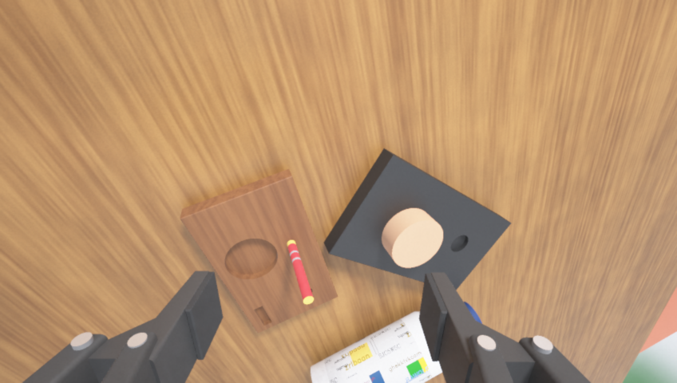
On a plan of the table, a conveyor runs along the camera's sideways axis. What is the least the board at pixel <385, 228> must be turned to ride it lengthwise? About 33°.
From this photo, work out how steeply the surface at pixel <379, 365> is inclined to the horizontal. About 65°.
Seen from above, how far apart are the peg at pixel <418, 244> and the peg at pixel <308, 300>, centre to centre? About 0.09 m.
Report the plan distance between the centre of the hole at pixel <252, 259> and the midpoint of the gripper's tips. About 0.06 m.
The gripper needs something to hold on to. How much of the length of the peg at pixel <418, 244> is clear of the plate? About 0.02 m.
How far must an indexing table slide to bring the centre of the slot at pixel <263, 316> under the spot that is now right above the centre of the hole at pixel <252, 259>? About 0.06 m.
